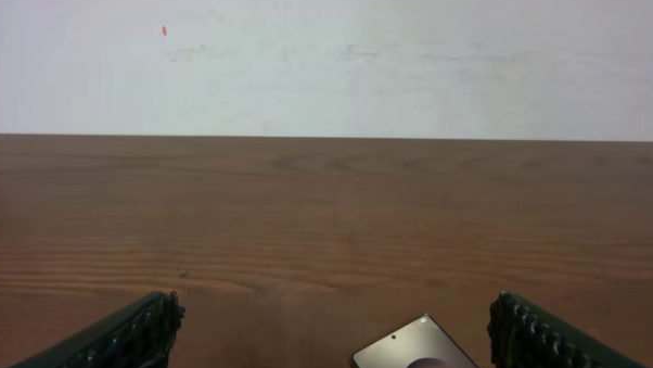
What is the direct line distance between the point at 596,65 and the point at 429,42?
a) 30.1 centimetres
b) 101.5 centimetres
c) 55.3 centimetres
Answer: a
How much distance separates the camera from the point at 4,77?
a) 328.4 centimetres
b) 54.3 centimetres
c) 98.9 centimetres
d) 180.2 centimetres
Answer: b
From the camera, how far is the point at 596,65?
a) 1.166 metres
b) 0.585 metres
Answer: b
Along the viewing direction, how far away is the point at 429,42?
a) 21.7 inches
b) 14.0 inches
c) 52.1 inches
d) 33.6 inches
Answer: a
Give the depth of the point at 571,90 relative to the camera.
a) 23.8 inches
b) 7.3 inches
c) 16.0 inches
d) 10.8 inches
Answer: a
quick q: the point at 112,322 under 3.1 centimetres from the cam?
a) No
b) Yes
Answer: a
